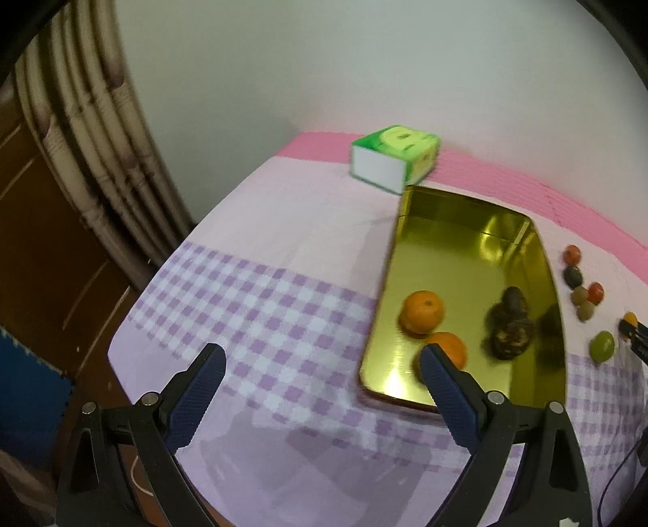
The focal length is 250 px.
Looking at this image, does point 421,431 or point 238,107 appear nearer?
point 421,431

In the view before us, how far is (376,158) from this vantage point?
1.048 feet

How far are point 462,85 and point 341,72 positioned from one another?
0.242 m

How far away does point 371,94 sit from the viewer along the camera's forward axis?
1.329ft

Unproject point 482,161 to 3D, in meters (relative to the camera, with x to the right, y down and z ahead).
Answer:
(0.333, -0.238, 0.403)

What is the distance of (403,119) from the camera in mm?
422

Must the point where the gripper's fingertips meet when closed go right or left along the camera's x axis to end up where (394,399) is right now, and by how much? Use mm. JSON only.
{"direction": "right", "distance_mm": 44}

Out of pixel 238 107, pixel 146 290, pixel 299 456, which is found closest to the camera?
pixel 299 456

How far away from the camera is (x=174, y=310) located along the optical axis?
0.248m

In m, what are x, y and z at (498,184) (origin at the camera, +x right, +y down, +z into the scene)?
(0.321, -0.166, 0.351)

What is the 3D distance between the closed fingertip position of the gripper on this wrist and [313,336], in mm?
88

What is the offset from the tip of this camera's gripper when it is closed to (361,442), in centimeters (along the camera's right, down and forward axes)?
(3.0, 9.3, 2.8)

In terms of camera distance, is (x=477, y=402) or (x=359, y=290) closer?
(x=477, y=402)

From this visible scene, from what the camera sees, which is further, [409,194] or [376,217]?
[376,217]

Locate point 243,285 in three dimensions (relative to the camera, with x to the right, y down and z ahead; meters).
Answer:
(-0.085, 0.011, 0.259)

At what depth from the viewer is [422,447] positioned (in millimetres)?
149

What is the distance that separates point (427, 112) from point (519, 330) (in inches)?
17.15

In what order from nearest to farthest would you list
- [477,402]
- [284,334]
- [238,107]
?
[477,402] → [284,334] → [238,107]

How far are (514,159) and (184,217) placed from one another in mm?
1218

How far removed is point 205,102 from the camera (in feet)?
1.757

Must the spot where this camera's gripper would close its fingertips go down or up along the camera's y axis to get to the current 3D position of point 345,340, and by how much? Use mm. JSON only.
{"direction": "down", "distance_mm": 22}

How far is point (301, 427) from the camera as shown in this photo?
16.9cm

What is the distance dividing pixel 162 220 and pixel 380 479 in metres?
1.115

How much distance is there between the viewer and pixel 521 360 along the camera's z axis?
173 millimetres

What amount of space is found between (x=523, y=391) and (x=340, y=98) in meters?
0.577

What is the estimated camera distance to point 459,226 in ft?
0.925

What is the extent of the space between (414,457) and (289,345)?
0.143 meters
